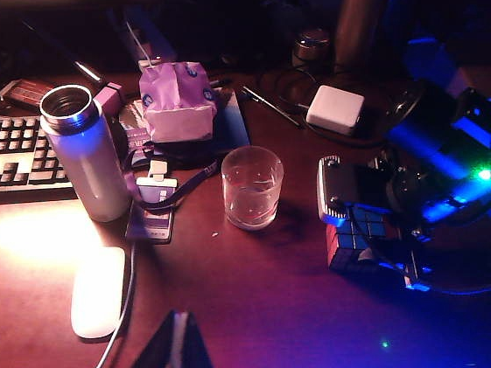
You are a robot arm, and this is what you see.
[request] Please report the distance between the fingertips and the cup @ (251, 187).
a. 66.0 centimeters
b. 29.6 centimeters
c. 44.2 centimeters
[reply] c. 44.2 centimeters
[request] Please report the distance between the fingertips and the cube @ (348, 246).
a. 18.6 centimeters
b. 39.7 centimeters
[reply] b. 39.7 centimeters
